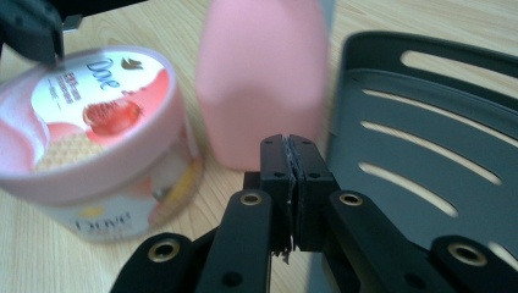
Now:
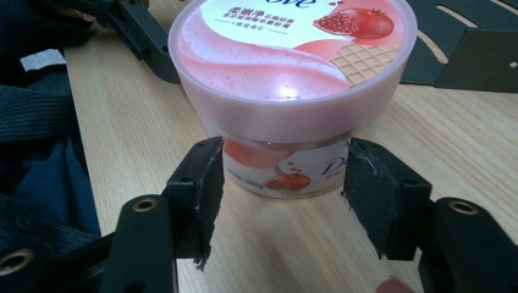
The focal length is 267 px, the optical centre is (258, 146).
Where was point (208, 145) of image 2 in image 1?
moved
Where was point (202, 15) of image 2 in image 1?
moved
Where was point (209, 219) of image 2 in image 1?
on the gripper
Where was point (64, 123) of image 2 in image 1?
out of view
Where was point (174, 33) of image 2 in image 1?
moved
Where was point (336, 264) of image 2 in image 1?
out of view
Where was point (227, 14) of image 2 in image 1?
moved
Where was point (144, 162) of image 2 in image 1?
out of view
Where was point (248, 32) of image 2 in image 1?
moved
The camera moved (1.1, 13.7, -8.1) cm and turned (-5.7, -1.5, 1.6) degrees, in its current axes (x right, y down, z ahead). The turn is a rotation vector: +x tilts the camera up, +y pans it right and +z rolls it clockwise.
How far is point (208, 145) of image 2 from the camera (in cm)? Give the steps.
Match in image 1: it moved, so can't triangulate
Estimated depth: about 8.8 cm
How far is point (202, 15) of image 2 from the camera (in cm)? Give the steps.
Match in image 1: it moved, so can't triangulate
Estimated depth: about 11.5 cm
